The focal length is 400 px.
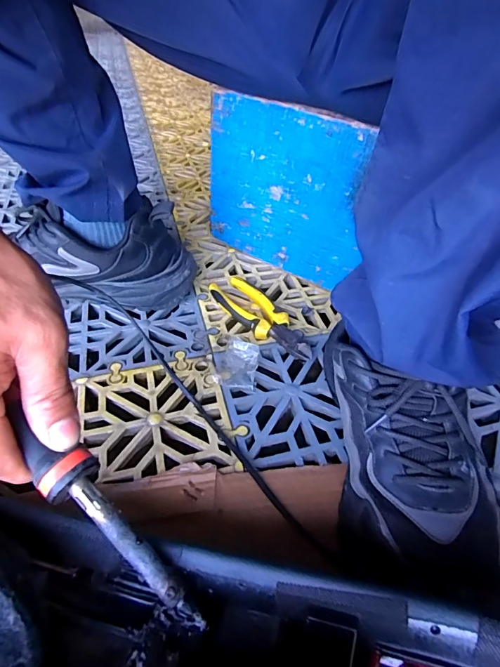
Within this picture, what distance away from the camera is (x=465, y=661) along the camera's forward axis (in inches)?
7.09

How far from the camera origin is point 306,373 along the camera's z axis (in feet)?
1.371

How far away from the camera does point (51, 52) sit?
1.132 ft

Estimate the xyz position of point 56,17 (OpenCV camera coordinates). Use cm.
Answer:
(-16.6, -27.2, 34.6)

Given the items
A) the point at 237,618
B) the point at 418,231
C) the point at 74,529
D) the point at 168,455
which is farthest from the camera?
the point at 168,455

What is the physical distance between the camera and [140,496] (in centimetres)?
30.7

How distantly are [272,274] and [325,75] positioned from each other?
10.05 inches

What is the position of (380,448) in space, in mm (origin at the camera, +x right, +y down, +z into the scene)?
(89, 78, 274)

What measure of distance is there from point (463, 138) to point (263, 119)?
0.339m

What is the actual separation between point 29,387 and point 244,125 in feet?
1.289

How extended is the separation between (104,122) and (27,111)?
0.066 meters

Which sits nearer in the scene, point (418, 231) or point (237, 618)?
point (418, 231)

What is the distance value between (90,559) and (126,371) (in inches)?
8.14

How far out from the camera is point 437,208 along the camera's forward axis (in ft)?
0.551

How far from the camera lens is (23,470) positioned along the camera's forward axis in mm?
207

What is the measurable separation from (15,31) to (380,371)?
0.400m

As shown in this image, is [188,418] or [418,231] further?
[188,418]

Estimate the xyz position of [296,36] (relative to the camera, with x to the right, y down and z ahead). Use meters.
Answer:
(0.036, -0.230, 0.311)

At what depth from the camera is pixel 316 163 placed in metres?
0.435

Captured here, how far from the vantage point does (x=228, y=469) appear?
1.107 feet

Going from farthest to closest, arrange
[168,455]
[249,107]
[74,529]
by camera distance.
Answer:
1. [249,107]
2. [168,455]
3. [74,529]

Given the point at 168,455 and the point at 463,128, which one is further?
the point at 168,455

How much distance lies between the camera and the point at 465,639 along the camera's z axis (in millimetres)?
178
